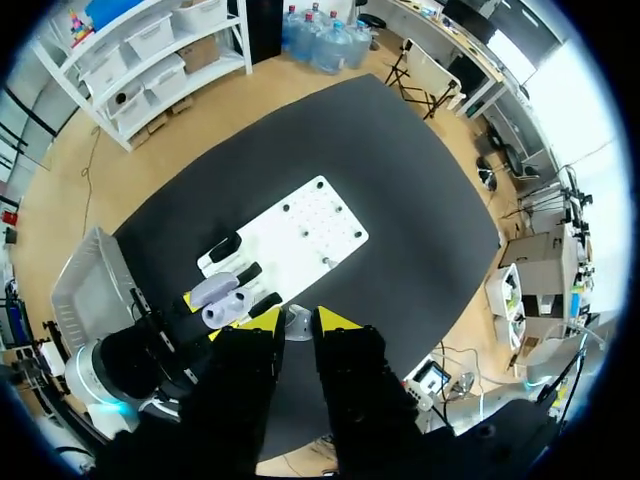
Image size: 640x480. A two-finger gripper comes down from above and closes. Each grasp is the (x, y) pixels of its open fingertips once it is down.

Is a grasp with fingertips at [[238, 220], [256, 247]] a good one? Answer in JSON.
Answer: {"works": false, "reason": "slips"}

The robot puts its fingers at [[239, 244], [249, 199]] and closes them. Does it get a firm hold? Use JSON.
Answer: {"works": false, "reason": "finger_hits_object"}

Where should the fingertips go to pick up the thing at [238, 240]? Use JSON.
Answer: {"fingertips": [[221, 238], [235, 260]]}

